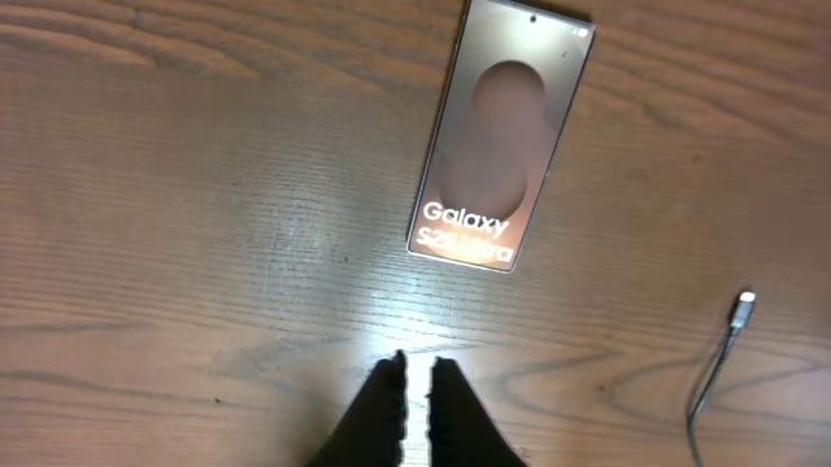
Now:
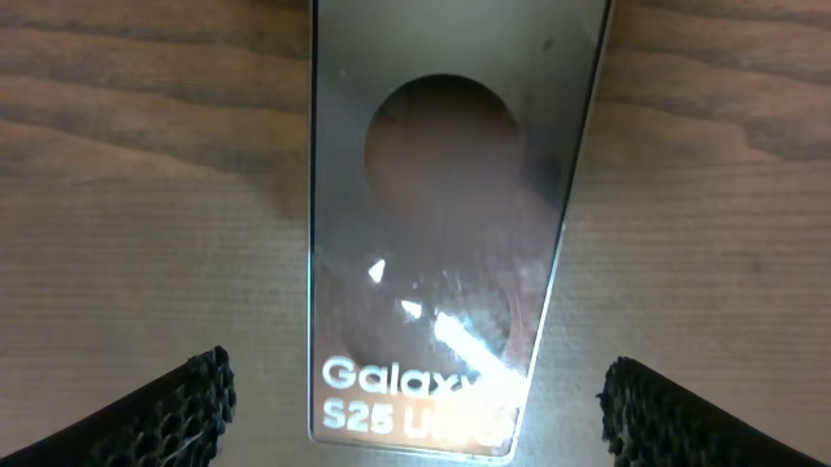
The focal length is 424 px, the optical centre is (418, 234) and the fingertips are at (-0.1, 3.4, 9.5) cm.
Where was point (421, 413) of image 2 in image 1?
[471, 239]
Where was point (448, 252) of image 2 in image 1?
[503, 150]
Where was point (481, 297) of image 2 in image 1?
[514, 176]
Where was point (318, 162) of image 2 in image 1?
[449, 95]
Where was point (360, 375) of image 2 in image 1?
[443, 213]
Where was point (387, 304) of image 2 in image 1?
[467, 174]
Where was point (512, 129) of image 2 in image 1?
[542, 92]
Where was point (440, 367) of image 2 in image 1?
[486, 213]
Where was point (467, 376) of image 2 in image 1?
[499, 219]
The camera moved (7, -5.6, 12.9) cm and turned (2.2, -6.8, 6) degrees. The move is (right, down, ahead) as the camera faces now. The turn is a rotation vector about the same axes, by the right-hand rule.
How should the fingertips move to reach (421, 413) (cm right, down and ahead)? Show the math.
Same point in image 1: (471, 239)
Lens distortion: small
With the camera's turn undone = (471, 239) rotated by (-2.2, 6.8, -6) degrees = (524, 247)
Disparity in y = 247 - 413 = -166 px
Pixels from centre = 247 - 234 = 13 px
Depth = (focal length * move down - pixels from centre * move ahead) / disparity = (424 * (-5.6) - 13 * 12.9) / (-166) = (-2374.4 - 167.7) / (-166) = -2542.1 / (-166) = 15.3 cm
Right of the camera = (x - centre x) * depth / focal length = (421 - 418) * 15.3 / 424 = 0.1 cm
Down from the camera = (y - centre y) * depth / focal length = (413 - 234) * 15.3 / 424 = 6.5 cm
Offset = (right, down, depth) - fingertips = (0.1, 6.5, 15.3) - (-0.1, 3.4, 9.5) = (0.2, 3.1, 5.8) cm
Is that point where the fingertips would close? no
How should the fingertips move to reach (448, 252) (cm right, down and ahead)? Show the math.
Same point in image 1: (503, 150)
Lens distortion: small
With the camera's turn undone = (503, 150) rotated by (-2.2, 6.8, -6) degrees = (547, 153)
Disparity in x = 547 - 448 = 99 px
Pixels from centre = 547 - 418 = 129 px
Depth = (focal length * move right - pixels from centre * move ahead) / disparity = (424 * 7 - 129 * 12.9) / 99 = (2968 - 1664.1) / 99 = 1303.9 / 99 = 13.2 cm
Right of the camera = (x - centre x) * depth / focal length = (448 - 418) * 13.2 / 424 = 0.9 cm
Down from the camera = (y - centre y) * depth / focal length = (252 - 234) * 13.2 / 424 = 0.6 cm
Offset = (right, down, depth) - fingertips = (0.9, 0.6, 13.2) - (-0.1, 3.4, 9.5) = (1.0, -2.8, 3.7) cm
Is that point where the fingertips would close? no
